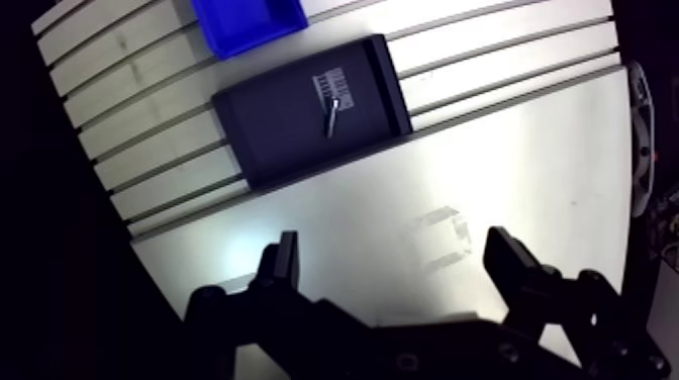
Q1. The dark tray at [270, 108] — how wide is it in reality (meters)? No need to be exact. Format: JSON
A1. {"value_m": 0.14}

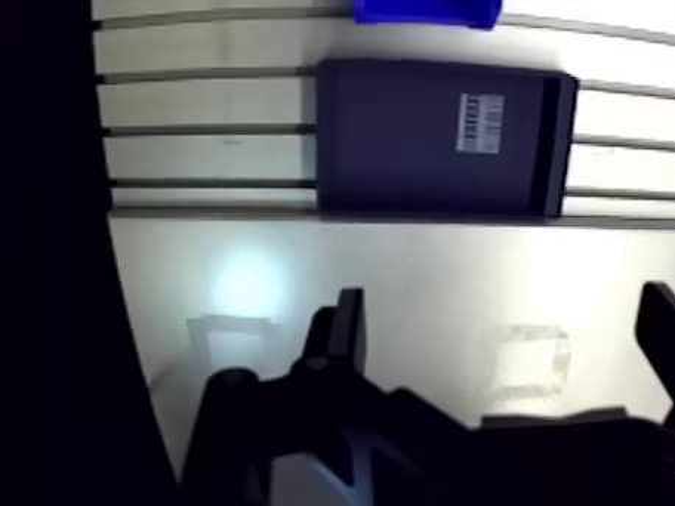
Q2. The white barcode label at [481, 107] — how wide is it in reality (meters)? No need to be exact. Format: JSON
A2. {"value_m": 0.04}

